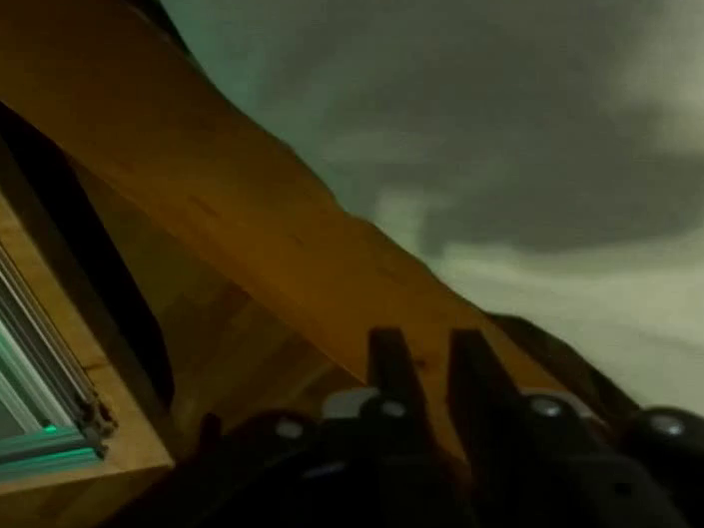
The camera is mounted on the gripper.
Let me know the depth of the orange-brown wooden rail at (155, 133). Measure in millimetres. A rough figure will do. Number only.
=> 271
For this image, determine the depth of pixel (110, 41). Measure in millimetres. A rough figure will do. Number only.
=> 254
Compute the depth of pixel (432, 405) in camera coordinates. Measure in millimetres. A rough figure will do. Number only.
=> 337
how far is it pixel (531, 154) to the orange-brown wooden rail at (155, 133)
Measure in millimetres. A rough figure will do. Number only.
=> 137
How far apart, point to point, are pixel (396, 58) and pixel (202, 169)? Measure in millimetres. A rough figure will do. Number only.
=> 86
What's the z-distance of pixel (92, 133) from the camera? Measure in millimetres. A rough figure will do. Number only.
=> 272
